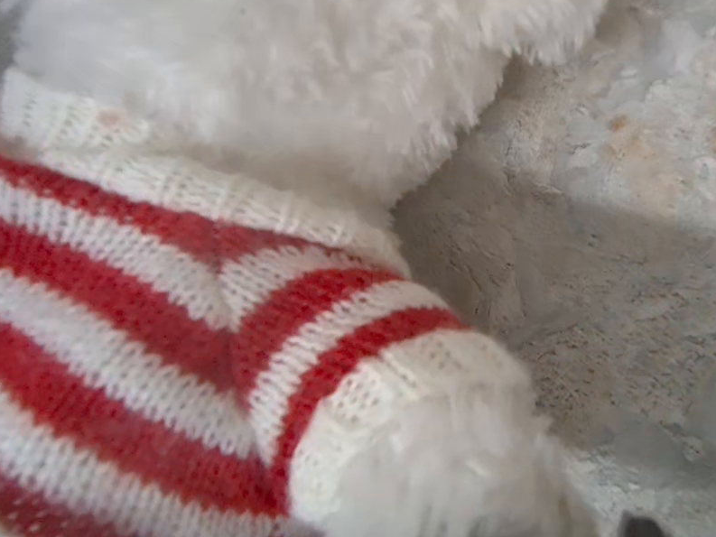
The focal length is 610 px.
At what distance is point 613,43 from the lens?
0.498 ft

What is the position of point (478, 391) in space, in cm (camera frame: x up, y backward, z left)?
(-1.8, -9.5, -1.9)

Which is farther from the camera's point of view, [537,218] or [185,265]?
[537,218]

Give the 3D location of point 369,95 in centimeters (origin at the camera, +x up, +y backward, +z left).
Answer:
(3.6, -13.8, -0.3)

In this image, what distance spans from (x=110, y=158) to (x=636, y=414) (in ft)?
0.40

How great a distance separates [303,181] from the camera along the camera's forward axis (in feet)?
0.45

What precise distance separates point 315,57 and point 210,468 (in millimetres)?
76

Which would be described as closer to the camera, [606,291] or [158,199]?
[158,199]

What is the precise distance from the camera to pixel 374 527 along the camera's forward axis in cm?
9.6

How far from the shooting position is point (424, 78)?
5.49 inches

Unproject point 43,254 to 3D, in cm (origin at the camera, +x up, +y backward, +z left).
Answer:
(0.3, -12.7, 5.2)

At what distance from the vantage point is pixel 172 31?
0.13 metres

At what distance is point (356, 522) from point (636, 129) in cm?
10.9

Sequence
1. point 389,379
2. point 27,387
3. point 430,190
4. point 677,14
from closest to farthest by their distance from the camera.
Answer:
point 389,379 < point 27,387 < point 677,14 < point 430,190

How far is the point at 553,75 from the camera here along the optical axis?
6.35 inches

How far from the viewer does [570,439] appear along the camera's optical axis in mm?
147

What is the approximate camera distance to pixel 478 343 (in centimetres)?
10.1

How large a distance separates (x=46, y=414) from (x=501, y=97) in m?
0.12

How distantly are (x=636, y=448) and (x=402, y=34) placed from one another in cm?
10.6

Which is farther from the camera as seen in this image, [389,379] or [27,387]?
[27,387]

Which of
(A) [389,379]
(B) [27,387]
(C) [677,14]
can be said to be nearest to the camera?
(A) [389,379]

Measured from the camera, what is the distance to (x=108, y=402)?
0.11m

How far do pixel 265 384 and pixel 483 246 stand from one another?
7.9 cm
